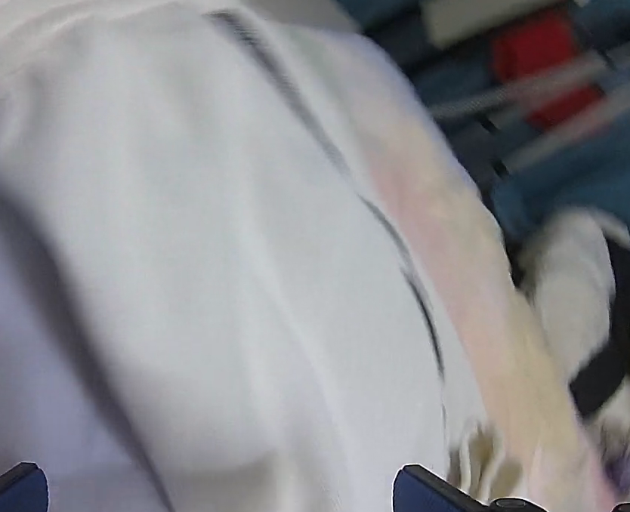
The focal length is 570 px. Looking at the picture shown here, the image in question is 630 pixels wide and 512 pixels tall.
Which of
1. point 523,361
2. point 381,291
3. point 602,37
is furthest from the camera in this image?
point 602,37

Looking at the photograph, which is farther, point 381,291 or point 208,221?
point 381,291

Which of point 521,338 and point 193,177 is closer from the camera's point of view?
point 193,177

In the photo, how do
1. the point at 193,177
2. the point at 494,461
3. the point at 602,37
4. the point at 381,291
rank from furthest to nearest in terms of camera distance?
the point at 602,37, the point at 494,461, the point at 381,291, the point at 193,177

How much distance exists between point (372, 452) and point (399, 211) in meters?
0.260

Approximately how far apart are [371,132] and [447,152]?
0.486 feet

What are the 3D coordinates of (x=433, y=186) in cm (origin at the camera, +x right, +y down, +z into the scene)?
(11.8, -6.9, 55.0)

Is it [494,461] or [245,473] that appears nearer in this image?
[245,473]

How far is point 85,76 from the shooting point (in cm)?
17.8

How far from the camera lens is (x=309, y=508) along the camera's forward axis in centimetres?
23.1

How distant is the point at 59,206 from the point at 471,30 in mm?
1135

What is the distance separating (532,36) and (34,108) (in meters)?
1.409

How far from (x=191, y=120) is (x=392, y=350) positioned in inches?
6.36

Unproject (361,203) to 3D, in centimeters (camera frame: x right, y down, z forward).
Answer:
(2.6, -2.9, 31.2)

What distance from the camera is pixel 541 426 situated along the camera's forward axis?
0.600m

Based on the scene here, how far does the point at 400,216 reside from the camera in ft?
1.599

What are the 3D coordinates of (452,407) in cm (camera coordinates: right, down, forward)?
(10.4, 10.9, 40.4)

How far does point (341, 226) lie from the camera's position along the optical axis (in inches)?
11.26

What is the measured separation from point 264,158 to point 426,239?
281 millimetres

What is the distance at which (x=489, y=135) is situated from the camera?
1.524 m

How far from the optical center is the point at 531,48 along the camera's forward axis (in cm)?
131.8

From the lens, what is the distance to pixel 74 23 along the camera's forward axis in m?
0.191

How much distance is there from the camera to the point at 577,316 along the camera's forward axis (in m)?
1.159
